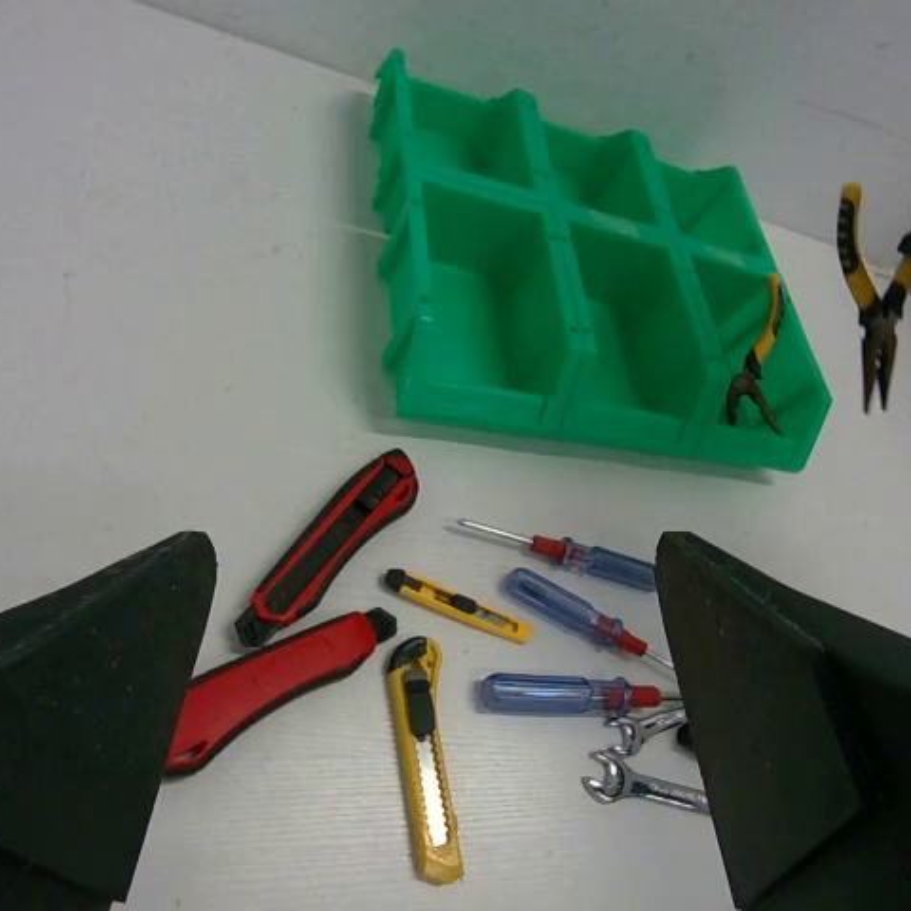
<question>does the gripper need to shift left to line up with the red utility knife at <384, 488>
Write 1 for yes and 0 for no.</question>
<answer>1</answer>
<question>Work out how far the red utility knife at <384, 488> is from the camera's viewpoint. Use m.</question>
<answer>0.459 m</answer>
<question>the yellow box cutter at <422, 589> less than 0.2 m from the end effector fingertips
Write 1 for yes and 0 for no.</question>
<answer>0</answer>
<question>How much do the fingers need to go left or right to get in line with the blue screwdriver at <594, 560> in m?</question>
<answer>right 0.096 m</answer>
